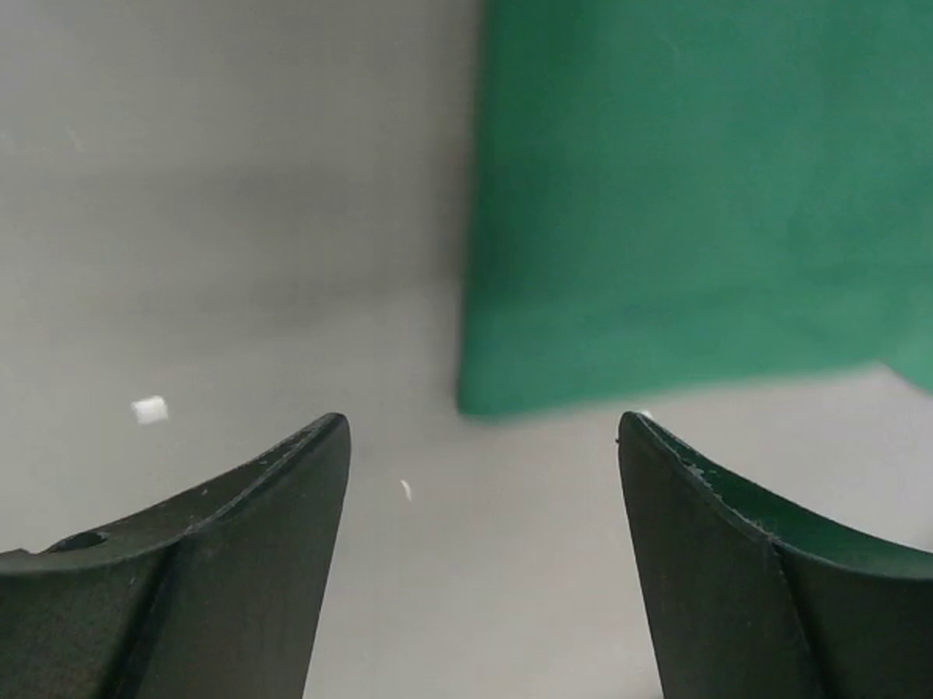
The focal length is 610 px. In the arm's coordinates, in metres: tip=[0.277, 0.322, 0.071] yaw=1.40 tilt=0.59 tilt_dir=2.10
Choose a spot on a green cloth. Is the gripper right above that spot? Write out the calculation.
Green cloth: pixel (739, 159)
Going straight down, the gripper lands at: (409, 338)
Error right in the image: about 0.115 m
Error up in the image: about 0.047 m
Image right, in the arm's axes = (cos(yaw), sin(yaw)) = (cos(1.40), sin(1.40)) = (0.170, 0.985)
Image up, in the arm's axes = (-sin(yaw), cos(yaw)) = (-0.985, 0.170)
Move = error right * image right + error up * image up = 0.115 * (0.170, 0.985) + 0.047 * (-0.985, 0.170) = (-0.027, 0.121) m
Target = tip + move = (0.277, 0.322) + (-0.027, 0.121) = (0.250, 0.443) m
Distance to move = sqrt((-0.027)^2 + 0.121^2) = 0.124 m
Lined up (within 0.02 m)? 0.124 >= 0.02, so no
